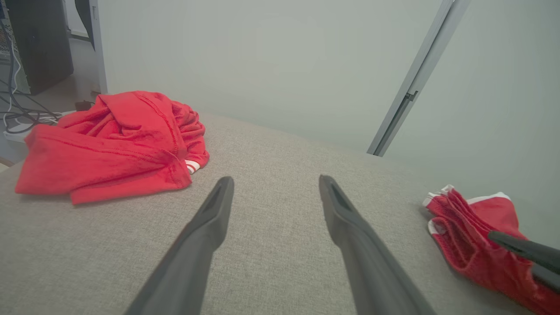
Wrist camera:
The z-distance from the camera to pixel (225,149) is 345 millimetres.
The range from the camera to pixel (259,138) is 415 millimetres.
Of pixel (153,102) and pixel (151,73), the one farther from the camera is pixel (151,73).
The vector from pixel (151,73) to pixel (225,149) has a length of 547 millimetres.
